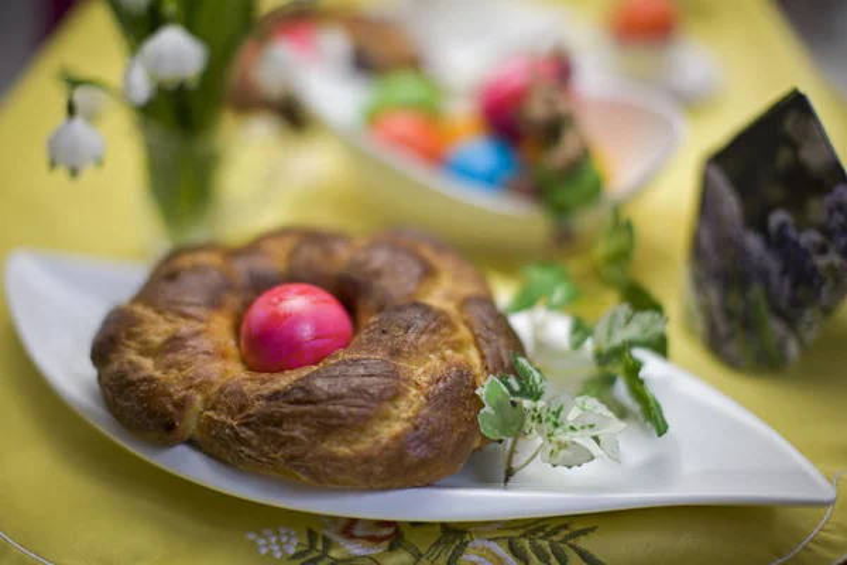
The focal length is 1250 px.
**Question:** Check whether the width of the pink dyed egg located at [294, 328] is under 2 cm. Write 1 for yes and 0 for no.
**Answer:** 0

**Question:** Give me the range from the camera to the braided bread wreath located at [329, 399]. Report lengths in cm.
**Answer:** 54.3

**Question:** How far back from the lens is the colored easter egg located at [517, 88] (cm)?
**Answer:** 78.7

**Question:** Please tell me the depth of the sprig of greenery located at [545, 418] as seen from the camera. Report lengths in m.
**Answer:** 0.549

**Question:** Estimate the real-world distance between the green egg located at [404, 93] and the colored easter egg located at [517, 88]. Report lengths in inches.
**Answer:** 3.5

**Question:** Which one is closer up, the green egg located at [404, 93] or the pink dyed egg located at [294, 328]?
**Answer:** pink dyed egg

